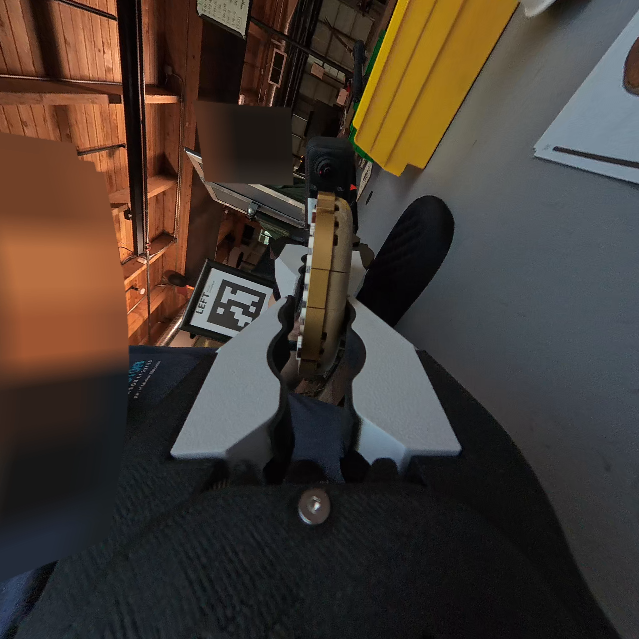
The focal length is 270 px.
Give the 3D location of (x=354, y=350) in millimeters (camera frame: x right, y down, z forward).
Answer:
(13, 12, 102)

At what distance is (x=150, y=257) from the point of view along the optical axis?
4.932 meters

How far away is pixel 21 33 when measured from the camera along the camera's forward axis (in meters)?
2.181

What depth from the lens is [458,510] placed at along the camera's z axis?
50 millimetres

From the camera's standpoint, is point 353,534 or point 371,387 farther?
point 371,387

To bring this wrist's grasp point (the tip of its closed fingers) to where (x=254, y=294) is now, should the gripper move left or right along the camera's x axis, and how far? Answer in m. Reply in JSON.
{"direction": "left", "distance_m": 0.221}

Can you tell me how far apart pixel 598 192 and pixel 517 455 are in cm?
14.3

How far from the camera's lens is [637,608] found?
7.8 cm

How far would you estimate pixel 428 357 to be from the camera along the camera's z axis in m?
0.091

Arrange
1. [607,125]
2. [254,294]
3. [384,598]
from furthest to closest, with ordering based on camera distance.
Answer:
1. [254,294]
2. [607,125]
3. [384,598]

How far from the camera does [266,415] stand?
72 millimetres

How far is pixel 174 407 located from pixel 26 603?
0.242 m

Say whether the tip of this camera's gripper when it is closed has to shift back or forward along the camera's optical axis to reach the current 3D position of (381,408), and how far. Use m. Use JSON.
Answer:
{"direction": "back", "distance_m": 0.080}

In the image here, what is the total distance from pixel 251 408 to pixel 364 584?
0.146 ft

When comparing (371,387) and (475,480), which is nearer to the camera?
(475,480)

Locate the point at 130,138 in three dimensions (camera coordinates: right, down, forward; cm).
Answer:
(-229.6, -219.5, 325.9)

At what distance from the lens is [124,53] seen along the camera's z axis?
2763 millimetres

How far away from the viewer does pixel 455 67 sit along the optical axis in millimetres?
288

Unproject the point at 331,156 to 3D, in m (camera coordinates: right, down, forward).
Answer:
(0.011, -0.145, 0.239)

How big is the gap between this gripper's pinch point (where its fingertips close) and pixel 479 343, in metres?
0.106

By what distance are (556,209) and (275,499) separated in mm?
193

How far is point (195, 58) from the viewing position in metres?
3.863

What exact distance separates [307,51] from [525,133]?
2352 mm

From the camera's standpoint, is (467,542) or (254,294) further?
(254,294)

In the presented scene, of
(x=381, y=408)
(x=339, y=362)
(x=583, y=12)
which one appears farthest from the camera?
(x=339, y=362)

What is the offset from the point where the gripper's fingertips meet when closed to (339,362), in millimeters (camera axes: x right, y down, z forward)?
(42, 101, 387)

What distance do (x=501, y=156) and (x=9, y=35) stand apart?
384.7 centimetres
